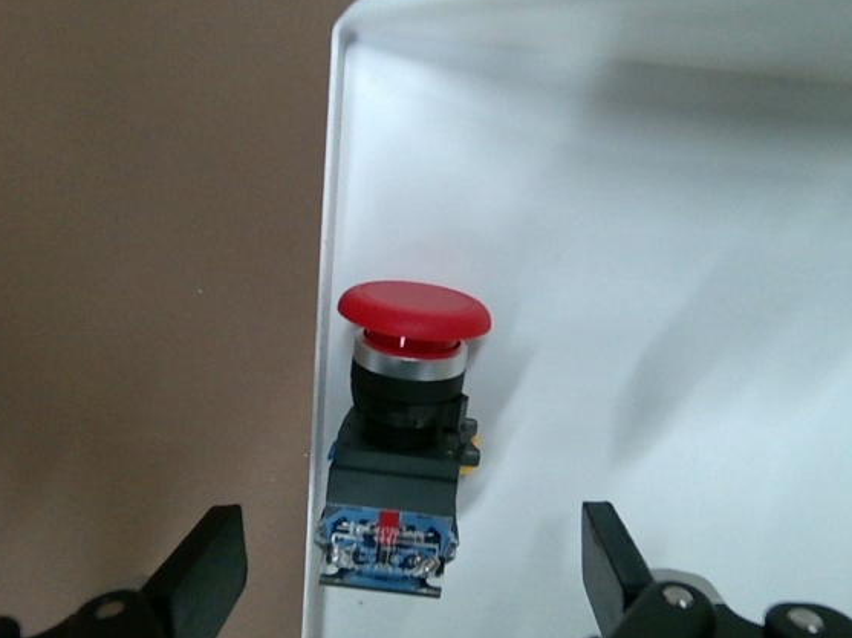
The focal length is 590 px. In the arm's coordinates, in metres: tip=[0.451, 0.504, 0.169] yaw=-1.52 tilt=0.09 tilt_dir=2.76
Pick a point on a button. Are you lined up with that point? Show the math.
Button: pixel (404, 421)
Going straight down, the gripper lands at: (430, 409)
Error right in the image ≈ -0.010 m
Error up in the image ≈ -0.004 m
Image right, in the arm's axes = (cos(yaw), sin(yaw)) = (cos(-1.52), sin(-1.52)) = (0.051, -0.999)
Image up, in the arm's axes = (-sin(yaw), cos(yaw)) = (0.999, 0.051)
Move = error right × image right + error up × image up = -0.010 × (0.051, -0.999) + (-0.004) × (0.999, 0.051) = (-0.005, 0.010) m
New position = tip + move = (0.451, 0.504) + (-0.005, 0.010) = (0.446, 0.514) m
Distance to move = √((-0.005)² + 0.010²) = 0.011 m
Lined up (within 0.02 m)? 0.011 < 0.02, so yes
